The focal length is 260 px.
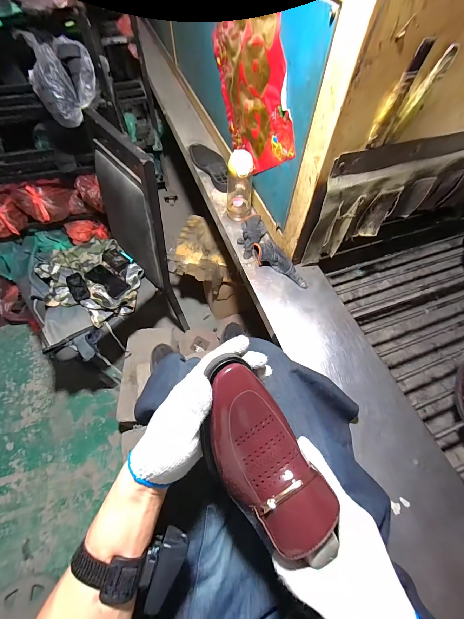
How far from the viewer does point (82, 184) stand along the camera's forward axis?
120.0cm

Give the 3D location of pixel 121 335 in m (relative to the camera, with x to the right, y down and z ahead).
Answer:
(-0.552, 0.129, 1.307)

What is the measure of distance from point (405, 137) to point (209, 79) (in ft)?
3.133

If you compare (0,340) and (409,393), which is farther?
(0,340)

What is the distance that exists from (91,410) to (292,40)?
1426mm

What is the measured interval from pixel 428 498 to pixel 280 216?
69.3 centimetres

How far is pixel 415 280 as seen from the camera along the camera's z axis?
0.924 m

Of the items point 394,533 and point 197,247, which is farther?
point 197,247

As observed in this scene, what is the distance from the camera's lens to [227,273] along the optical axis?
111.7 centimetres

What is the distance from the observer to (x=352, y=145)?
18.59 inches

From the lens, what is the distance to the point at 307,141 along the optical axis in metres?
0.504

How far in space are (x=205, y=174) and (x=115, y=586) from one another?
1.053m

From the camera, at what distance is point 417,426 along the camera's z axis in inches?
21.99

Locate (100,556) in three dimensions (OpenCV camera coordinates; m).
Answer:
(-0.129, 0.242, 0.256)

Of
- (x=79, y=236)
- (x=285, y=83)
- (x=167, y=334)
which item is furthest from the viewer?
(x=79, y=236)

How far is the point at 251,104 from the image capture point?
26.56 inches

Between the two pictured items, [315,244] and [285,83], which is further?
[315,244]

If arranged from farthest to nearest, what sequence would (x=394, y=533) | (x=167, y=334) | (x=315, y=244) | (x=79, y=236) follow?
(x=79, y=236), (x=167, y=334), (x=315, y=244), (x=394, y=533)

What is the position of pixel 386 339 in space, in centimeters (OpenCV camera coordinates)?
(48.5, 9.4, 81.8)

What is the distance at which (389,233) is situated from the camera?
990mm

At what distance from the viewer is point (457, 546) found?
466 millimetres

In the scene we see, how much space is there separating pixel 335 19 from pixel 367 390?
2.127 ft

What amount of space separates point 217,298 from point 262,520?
1.032 metres
